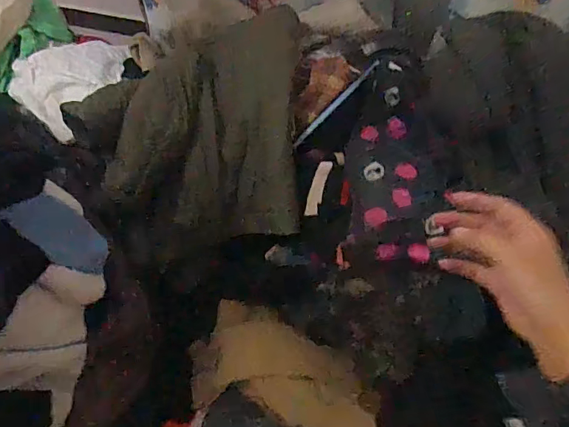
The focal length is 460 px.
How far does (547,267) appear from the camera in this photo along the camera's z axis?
0.412m

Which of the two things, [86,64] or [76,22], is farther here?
[76,22]

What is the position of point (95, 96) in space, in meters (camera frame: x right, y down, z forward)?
(-0.457, -0.282, 1.055)

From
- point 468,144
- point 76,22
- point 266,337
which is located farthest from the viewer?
point 76,22

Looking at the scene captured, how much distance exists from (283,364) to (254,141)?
64.4 cm

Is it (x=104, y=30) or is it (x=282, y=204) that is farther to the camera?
(x=104, y=30)

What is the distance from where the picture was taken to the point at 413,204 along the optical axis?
3.338ft

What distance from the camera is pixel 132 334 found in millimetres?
1204

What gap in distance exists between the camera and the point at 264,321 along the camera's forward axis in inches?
52.63

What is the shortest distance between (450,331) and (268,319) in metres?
0.495

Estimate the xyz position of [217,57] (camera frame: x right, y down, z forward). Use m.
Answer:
(-0.177, -0.406, 1.192)

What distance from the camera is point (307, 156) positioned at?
113.1 cm

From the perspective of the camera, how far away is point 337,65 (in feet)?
3.901

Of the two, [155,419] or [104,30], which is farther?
[104,30]

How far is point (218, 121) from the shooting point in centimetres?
116.6

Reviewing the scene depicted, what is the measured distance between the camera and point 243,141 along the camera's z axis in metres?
1.174

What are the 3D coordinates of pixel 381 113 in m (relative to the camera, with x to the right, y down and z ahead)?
(0.221, -0.233, 1.132)

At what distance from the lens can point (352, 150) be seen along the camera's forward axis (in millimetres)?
1109

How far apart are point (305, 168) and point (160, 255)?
1.497 ft

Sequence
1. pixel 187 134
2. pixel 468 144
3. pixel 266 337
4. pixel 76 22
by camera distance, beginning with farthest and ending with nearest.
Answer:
pixel 76 22, pixel 266 337, pixel 187 134, pixel 468 144

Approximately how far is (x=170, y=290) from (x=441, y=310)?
686mm

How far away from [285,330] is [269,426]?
0.291 m

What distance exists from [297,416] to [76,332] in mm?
781
